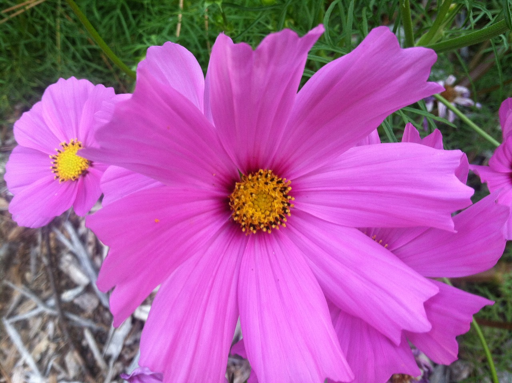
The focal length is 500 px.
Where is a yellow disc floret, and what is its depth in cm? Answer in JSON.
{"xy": [261, 201], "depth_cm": 11.9}
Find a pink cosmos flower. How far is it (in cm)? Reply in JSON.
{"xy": [57, 154], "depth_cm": 17.8}
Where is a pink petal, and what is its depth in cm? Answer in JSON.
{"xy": [386, 187], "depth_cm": 10.8}
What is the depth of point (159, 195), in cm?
10.3
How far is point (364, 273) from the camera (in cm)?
10.9
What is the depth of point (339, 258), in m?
0.112
